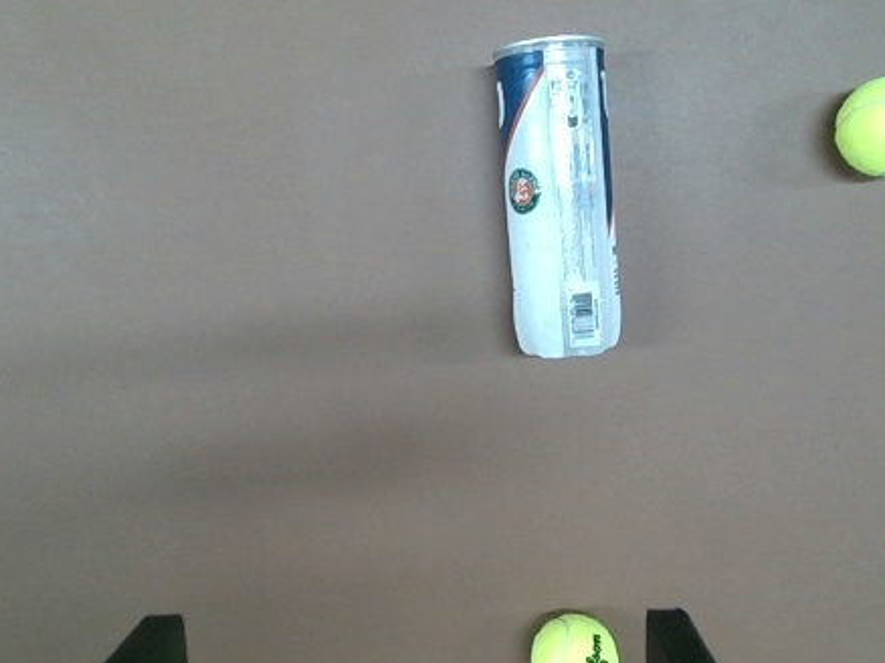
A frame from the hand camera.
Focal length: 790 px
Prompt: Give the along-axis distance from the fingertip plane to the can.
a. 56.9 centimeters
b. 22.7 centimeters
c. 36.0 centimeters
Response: c

